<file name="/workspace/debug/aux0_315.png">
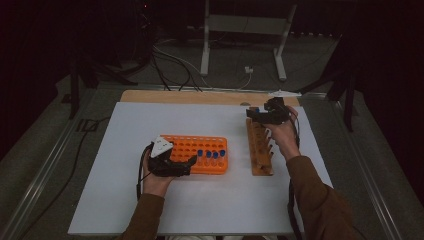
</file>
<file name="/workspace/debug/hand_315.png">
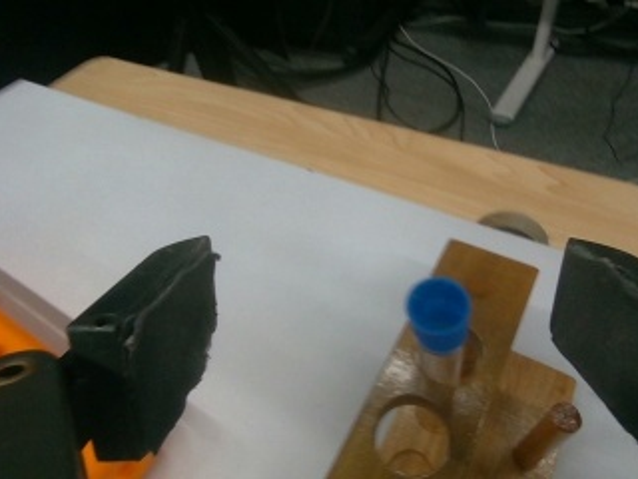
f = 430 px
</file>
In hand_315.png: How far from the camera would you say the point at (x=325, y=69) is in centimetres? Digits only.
157.8
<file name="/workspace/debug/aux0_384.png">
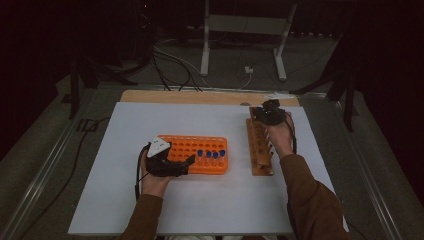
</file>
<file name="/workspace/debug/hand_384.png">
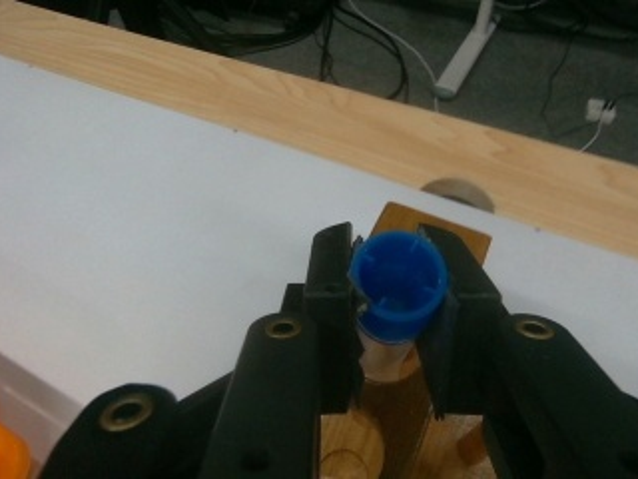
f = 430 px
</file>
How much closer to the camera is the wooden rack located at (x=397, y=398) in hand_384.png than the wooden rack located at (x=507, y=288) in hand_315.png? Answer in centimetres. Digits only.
6.5
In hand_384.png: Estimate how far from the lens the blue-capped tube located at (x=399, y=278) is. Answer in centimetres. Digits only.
9.0
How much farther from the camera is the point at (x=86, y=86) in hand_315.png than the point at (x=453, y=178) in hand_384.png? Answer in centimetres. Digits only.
23.6
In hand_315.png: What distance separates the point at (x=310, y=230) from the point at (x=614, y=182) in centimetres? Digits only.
22.7
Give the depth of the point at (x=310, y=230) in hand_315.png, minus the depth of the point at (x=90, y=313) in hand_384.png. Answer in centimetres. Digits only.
7.6
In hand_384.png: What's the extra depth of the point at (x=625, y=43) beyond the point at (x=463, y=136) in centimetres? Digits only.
108.8
